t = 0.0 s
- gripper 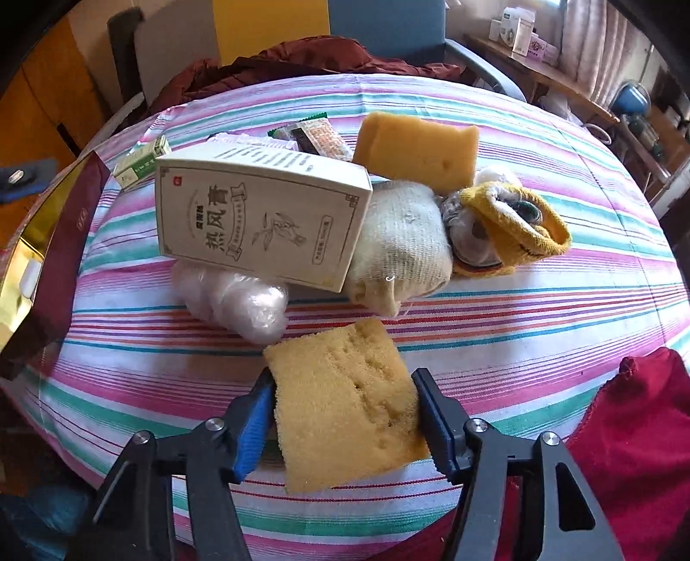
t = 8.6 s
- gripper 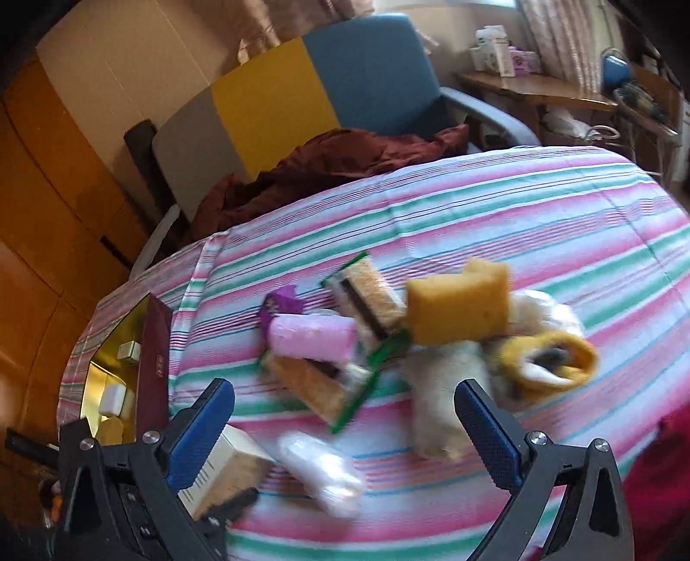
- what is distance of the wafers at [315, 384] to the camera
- 20.8 cm
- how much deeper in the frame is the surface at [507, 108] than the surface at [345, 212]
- 24.7 cm
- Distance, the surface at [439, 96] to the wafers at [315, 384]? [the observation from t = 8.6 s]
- 94.2 cm
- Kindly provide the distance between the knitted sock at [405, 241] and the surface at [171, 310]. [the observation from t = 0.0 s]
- 16.2 cm
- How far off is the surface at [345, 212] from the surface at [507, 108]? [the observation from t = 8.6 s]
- 83.5 cm
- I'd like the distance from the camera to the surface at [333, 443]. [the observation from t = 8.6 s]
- 19.0 cm
